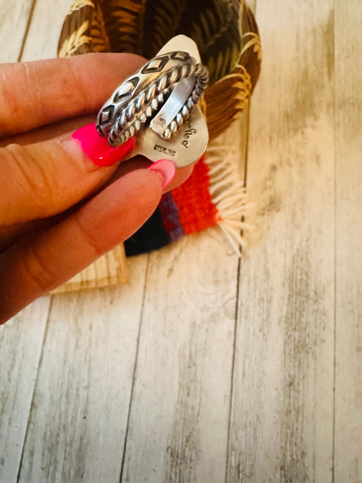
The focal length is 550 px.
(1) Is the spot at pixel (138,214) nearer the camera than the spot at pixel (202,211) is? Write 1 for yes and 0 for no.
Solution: 1
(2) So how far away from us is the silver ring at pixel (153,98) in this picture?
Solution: 10.5 cm
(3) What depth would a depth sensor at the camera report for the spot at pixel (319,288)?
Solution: 13.9 cm
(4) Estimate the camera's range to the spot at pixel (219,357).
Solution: 13.5 cm
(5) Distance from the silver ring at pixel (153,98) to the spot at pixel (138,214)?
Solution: 2.3 cm
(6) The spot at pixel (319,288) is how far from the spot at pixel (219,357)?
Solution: 3.1 cm
